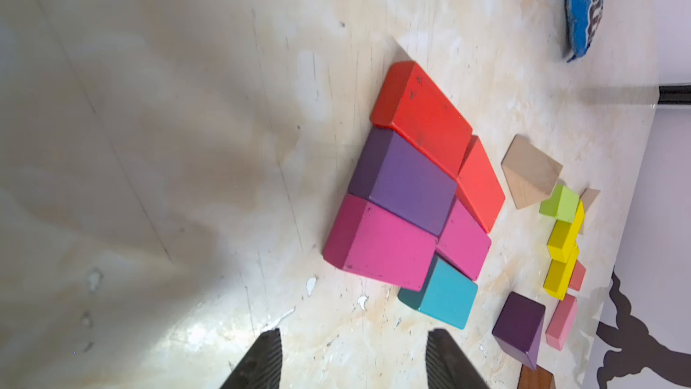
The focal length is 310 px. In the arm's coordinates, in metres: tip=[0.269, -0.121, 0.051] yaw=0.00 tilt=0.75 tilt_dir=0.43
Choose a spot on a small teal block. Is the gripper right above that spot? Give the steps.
Small teal block: pixel (446, 298)
Going straight down, the gripper lands at: (286, 293)
Gap right in the picture ≈ 0.094 m
Gap up in the picture ≈ -0.031 m
Picture right, in the arm's axes = (cos(yaw), sin(yaw)) = (cos(0.00), sin(0.00)) = (1.000, 0.000)
Picture up, in the arm's axes = (-sin(yaw), cos(yaw)) = (0.000, 1.000)
Move = gap right × picture right + gap up × picture up = 0.094 × (1.000, 0.000) + (-0.031) × (0.000, 1.000) = (0.094, -0.031) m
Target = tip + move = (0.269, -0.121) + (0.094, -0.031) = (0.363, -0.152) m
Distance to move = √(0.094² + (-0.031)²) = 0.099 m
Lined up (within 0.02 m)? 0.099 ≥ 0.02, so no
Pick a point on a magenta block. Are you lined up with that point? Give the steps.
Magenta block: pixel (376, 246)
Going straight down, the gripper lands at: (286, 293)
Gap right in the picture ≈ 0.035 m
Gap up in the picture ≈ 0.014 m
Picture right, in the arm's axes = (cos(yaw), sin(yaw)) = (cos(0.00), sin(0.00)) = (1.000, 0.000)
Picture up, in the arm's axes = (-sin(yaw), cos(yaw)) = (0.000, 1.000)
Move = gap right × picture right + gap up × picture up = 0.035 × (1.000, 0.000) + 0.014 × (0.000, 1.000) = (0.035, 0.014) m
Target = tip + move = (0.269, -0.121) + (0.035, 0.014) = (0.304, -0.107) m
Distance to move = √(0.035² + 0.014²) = 0.038 m
Lined up (within 0.02 m)? 0.038 ≥ 0.02, so no
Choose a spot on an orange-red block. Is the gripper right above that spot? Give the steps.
Orange-red block: pixel (412, 109)
Going straight down, the gripper lands at: (286, 293)
Gap right in the picture ≈ 0.055 m
Gap up in the picture ≈ 0.069 m
Picture right, in the arm's axes = (cos(yaw), sin(yaw)) = (cos(0.00), sin(0.00)) = (1.000, 0.000)
Picture up, in the arm's axes = (-sin(yaw), cos(yaw)) = (0.000, 1.000)
Move = gap right × picture right + gap up × picture up = 0.055 × (1.000, 0.000) + 0.069 × (0.000, 1.000) = (0.055, 0.069) m
Target = tip + move = (0.269, -0.121) + (0.055, 0.069) = (0.324, -0.052) m
Distance to move = √(0.055² + 0.069²) = 0.088 m
Lined up (within 0.02 m)? 0.088 ≥ 0.02, so no
